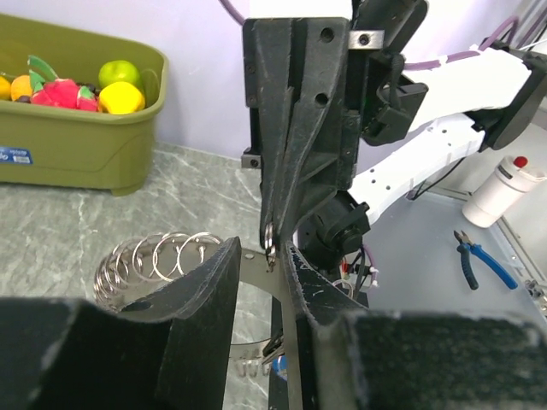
- How far from the camera would you say the spot at (180, 366) is? Reply in plain English.
- Its depth is about 6.4 centimetres.
- How much distance separates the camera from the spot at (416, 217)? Reply in plain English.
- The camera is 74.6 centimetres from the spot at (416, 217).
- Find the distance between the spot at (180, 366) and the spot at (512, 300). Reply in plain English.
- Roughly 76.1 centimetres in a straight line.
- Is the spot at (126, 72) out past 100 centimetres from the camera?
- no
